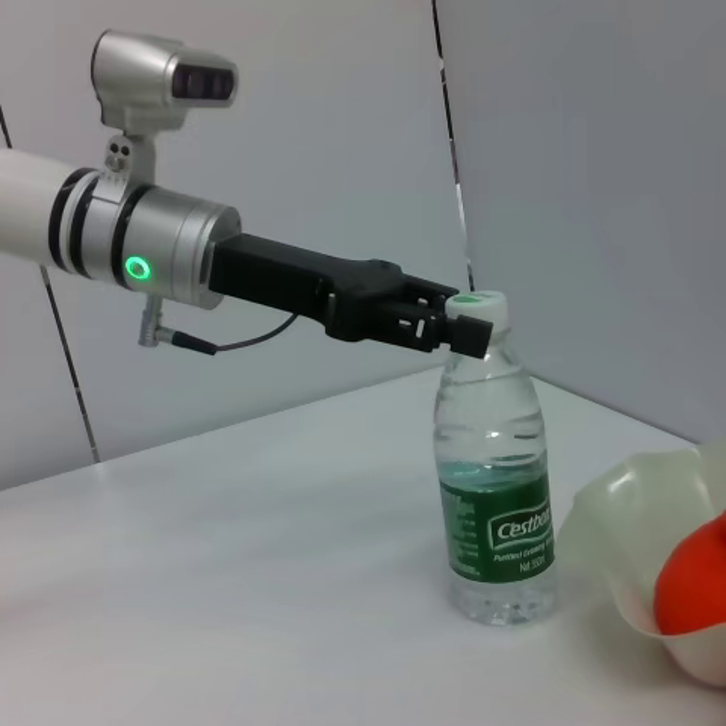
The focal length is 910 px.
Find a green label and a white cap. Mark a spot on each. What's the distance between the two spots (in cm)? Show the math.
Green label: at (499, 528), depth ≈ 46.8 cm
White cap: at (481, 306), depth ≈ 44.8 cm
Offset across the image ≈ 11.3 cm
Depth offset = 46.8 − 44.8 = 2.0 cm
Total distance = √(offset across the image² + depth offset²) = √(11.3² + 2.0²) = 11.5 cm
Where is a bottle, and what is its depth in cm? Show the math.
Location: (489, 424)
Edge pixels: (477, 292), (504, 624)
Apparent span = √((504 − 477)² + (624 − 292)²) = 333 px
Real span ≈ 17.6 cm
Depth = focal length × real span ÷ apparent span = 910 × 17.6 ÷ 333 = 48.1 cm
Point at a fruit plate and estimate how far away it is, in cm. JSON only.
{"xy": [629, 518], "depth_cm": 52.5}
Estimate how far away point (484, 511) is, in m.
0.465
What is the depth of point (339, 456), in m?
0.764
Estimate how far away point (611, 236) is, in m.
0.715
